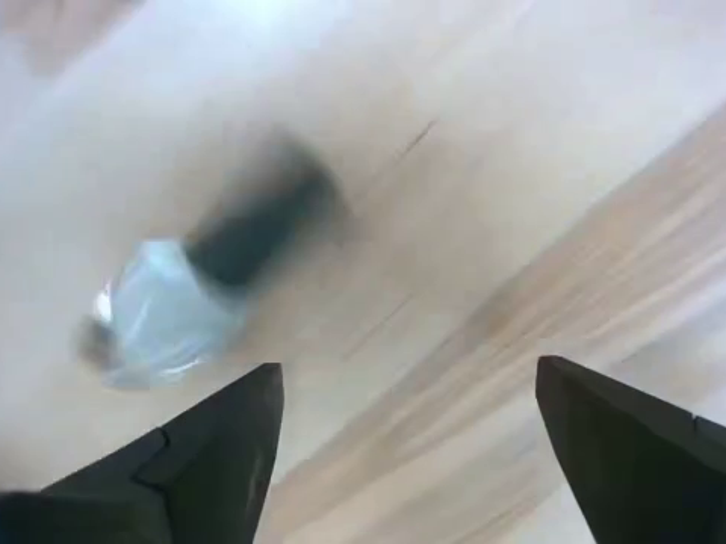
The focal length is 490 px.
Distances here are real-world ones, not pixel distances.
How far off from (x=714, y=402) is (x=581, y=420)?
0.264 ft

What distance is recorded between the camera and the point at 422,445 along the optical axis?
0.14m

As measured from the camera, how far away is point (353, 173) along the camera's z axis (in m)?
0.11

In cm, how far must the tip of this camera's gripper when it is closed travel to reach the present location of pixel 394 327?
1.5

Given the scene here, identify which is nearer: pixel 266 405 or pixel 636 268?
pixel 266 405

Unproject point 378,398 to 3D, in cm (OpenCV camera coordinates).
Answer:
(0.4, 3.3, 12.9)

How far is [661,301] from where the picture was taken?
0.12 metres

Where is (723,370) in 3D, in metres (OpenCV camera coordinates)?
(0.099, 0.027, 0.132)

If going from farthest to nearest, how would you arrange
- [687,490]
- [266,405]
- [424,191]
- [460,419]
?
[460,419] > [424,191] > [266,405] > [687,490]

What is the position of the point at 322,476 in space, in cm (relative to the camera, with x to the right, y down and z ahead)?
(-1.1, 5.8, 13.7)

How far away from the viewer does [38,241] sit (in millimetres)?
109

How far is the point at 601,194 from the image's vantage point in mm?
112

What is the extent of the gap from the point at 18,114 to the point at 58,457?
88 millimetres

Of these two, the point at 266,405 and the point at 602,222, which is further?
the point at 602,222

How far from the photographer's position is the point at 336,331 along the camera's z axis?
0.398ft

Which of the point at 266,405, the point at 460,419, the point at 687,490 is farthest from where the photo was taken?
the point at 460,419

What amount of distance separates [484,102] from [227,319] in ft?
0.25

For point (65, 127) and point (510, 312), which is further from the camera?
point (510, 312)

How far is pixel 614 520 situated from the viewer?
2.98 inches

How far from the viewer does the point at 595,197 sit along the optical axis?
112 millimetres

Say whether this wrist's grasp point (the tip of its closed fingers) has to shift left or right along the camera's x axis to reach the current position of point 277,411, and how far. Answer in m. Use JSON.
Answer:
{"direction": "left", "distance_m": 0.028}

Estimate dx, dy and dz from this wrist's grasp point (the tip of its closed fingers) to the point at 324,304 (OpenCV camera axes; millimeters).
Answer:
(-21, -12, 9)

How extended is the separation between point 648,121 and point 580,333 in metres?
0.05

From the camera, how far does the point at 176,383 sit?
0.406 ft

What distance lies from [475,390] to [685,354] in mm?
58

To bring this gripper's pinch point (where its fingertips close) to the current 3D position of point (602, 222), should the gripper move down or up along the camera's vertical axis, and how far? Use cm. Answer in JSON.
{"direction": "up", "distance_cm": 3.2}

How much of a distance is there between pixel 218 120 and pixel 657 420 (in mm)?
96
